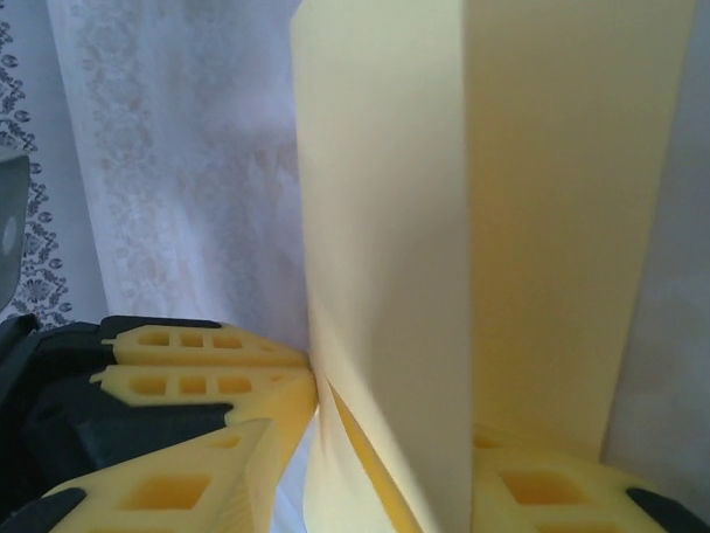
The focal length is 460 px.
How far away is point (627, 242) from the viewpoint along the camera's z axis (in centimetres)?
7.1

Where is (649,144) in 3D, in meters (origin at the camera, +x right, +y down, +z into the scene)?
(0.042, -0.018, 0.066)

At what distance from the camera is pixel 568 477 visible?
2.65 inches

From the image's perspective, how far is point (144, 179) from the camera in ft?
0.977

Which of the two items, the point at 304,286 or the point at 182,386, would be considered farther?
the point at 304,286

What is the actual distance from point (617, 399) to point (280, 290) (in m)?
0.118

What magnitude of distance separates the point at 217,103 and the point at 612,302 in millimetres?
160

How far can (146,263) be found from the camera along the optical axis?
0.342m

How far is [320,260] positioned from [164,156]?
16.4 centimetres

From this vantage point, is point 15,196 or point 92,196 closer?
point 15,196

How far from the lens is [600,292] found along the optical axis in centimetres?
7.6

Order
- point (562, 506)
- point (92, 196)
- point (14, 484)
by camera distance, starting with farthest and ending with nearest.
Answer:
1. point (92, 196)
2. point (14, 484)
3. point (562, 506)

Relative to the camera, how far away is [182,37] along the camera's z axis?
19.7cm

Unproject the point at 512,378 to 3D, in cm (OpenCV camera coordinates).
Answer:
(3.2, 2.3, 9.4)

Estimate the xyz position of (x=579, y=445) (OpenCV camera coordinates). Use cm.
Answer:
(4.2, 3.3, 8.4)

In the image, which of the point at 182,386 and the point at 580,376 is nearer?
the point at 580,376

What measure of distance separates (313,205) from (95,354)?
0.264ft

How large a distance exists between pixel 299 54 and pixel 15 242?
3.91 inches

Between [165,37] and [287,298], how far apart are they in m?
0.144

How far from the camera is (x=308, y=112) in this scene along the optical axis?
0.127m

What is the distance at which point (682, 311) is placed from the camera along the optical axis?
0.218 feet

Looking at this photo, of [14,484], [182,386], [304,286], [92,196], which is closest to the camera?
[14,484]

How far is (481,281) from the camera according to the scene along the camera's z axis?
0.095 meters
